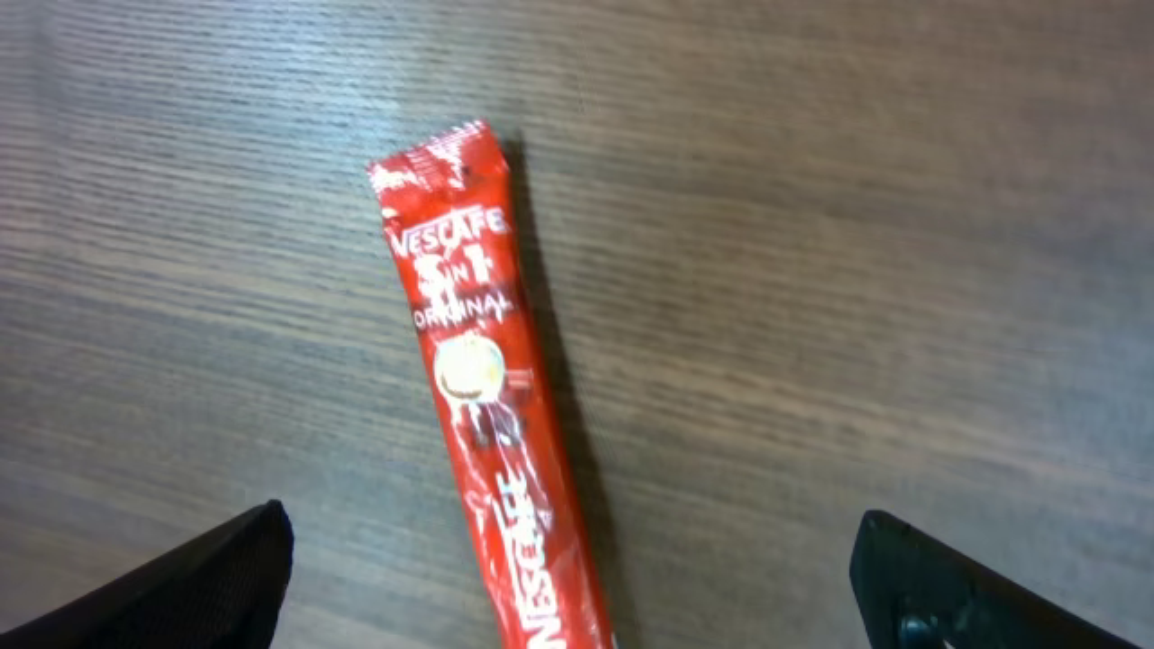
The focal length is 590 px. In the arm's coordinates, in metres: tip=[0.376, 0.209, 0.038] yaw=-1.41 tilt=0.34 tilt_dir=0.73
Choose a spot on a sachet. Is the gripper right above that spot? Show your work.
Sachet: pixel (491, 415)
Going straight down, the gripper lands at: (610, 436)
Gap right in the image ~ -0.026 m
Gap up in the image ~ 0.007 m
Image right, in the arm's axes = (cos(yaw), sin(yaw)) = (cos(-1.41), sin(-1.41)) = (0.160, -0.987)
Image up, in the arm's axes = (-sin(yaw), cos(yaw)) = (0.987, 0.160)
Move = gap right * image right + gap up * image up = -0.026 * (0.160, -0.987) + 0.007 * (0.987, 0.160) = (0.003, 0.027) m
New position = tip + move = (0.376, 0.209) + (0.003, 0.027) = (0.379, 0.236) m
Length of the move = sqrt(0.003**2 + 0.027**2) = 0.027 m
Lined up (within 0.02 m)? 0.027 >= 0.02, so no
